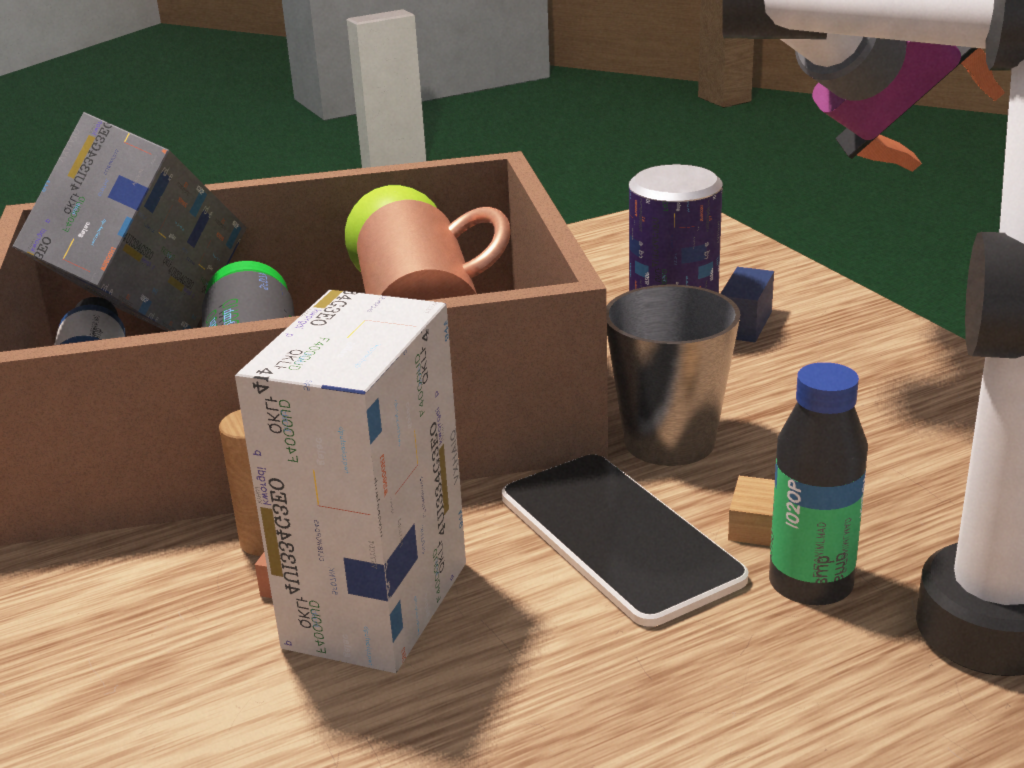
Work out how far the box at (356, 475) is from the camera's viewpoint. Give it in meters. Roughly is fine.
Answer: From the viewpoint of this photo, the box at (356, 475) is 0.61 m away.
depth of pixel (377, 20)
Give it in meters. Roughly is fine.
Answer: Along the camera's viewing axis, pixel (377, 20) is 2.97 m out.
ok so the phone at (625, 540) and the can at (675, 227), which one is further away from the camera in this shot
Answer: Of the phone at (625, 540) and the can at (675, 227), the one farther from the camera is the can.
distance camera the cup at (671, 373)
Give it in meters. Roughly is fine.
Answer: The distance from the camera to the cup at (671, 373) is 0.78 m.
